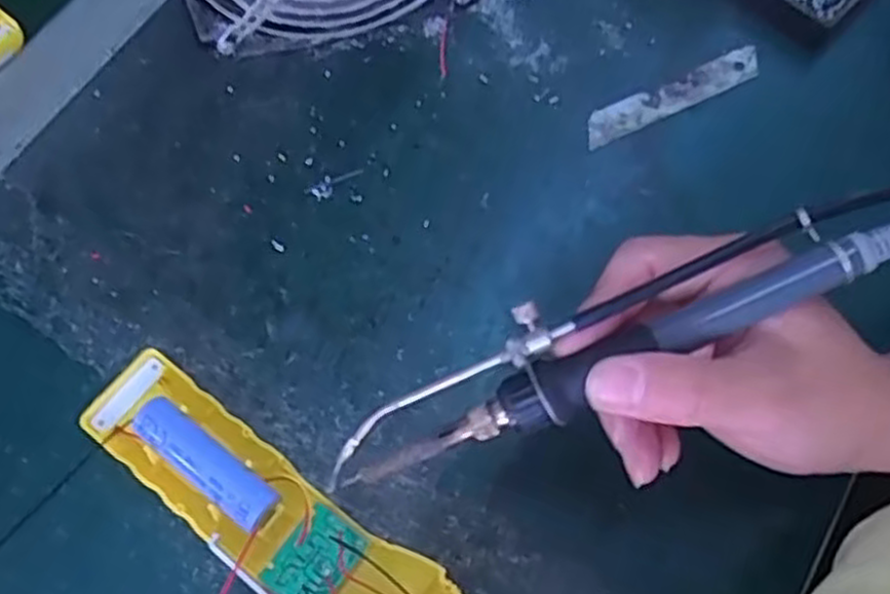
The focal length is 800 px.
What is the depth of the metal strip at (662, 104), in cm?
39.4
